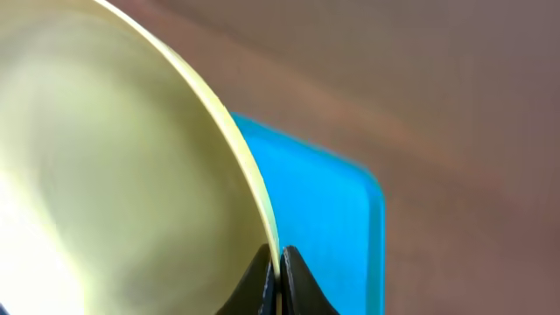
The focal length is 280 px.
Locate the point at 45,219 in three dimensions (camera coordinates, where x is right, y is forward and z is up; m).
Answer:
(-0.103, 0.125, -0.028)

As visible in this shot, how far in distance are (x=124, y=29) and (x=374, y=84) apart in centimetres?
47.3

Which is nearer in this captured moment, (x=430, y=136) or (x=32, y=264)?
(x=32, y=264)

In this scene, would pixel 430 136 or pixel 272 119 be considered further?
pixel 430 136

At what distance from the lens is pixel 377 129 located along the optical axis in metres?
0.526

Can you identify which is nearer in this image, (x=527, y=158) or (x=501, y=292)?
(x=501, y=292)

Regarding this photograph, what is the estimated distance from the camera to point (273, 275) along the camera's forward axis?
7.8 centimetres

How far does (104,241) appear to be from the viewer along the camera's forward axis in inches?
4.67

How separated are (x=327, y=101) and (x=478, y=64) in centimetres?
23.6

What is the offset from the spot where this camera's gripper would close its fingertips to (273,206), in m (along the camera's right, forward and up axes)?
(-0.005, 0.264, -0.028)

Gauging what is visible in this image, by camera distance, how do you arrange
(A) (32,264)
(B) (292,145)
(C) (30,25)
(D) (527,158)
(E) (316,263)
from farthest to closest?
(D) (527,158) → (B) (292,145) → (E) (316,263) → (A) (32,264) → (C) (30,25)

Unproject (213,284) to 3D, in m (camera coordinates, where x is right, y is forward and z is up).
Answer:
(-0.026, 0.112, -0.051)

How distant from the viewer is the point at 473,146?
21.75 inches

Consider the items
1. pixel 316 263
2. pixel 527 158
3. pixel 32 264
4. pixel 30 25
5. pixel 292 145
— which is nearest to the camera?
pixel 30 25

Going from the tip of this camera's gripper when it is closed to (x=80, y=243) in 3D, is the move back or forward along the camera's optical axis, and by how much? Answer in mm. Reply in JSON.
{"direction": "forward", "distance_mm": 28}

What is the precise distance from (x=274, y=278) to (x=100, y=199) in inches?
3.22

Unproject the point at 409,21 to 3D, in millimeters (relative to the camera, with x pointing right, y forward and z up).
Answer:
(192, 408, 196)

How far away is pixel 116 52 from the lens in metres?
0.093

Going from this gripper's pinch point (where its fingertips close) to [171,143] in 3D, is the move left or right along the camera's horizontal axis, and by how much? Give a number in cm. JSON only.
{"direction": "left", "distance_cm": 3.7}

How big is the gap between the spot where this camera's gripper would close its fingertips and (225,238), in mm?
22

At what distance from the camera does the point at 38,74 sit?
0.343ft

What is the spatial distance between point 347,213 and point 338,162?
0.084 meters

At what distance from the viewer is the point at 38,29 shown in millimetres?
96

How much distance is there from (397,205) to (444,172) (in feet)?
0.539

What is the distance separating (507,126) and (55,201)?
639 millimetres

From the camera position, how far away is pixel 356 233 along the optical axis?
1.267 feet

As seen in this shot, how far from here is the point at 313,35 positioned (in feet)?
1.495
